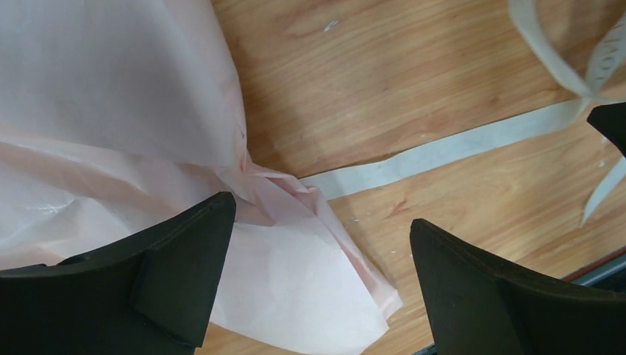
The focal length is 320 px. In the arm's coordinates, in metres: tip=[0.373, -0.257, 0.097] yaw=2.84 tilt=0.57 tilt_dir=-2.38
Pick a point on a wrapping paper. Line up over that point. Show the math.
Wrapping paper: at (122, 120)
Going straight down, the gripper lands at: (285, 167)
Offset right in the picture ≈ -0.089 m
Offset up in the picture ≈ 0.039 m
Picture right, in the arm's axes = (cos(yaw), sin(yaw)) = (cos(2.84), sin(2.84)) = (-0.955, 0.297)
Picture up, in the arm's axes = (-sin(yaw), cos(yaw)) = (-0.297, -0.955)
Move = offset right * picture right + offset up * picture up = -0.089 * (-0.955, 0.297) + 0.039 * (-0.297, -0.955) = (0.073, -0.064) m
New position = tip + move = (0.373, -0.257) + (0.073, -0.064) = (0.446, -0.321) m
Distance to move = sqrt(0.073^2 + (-0.064)^2) = 0.097 m
Lined up already (within 0.02 m)? 0.097 >= 0.02, so no
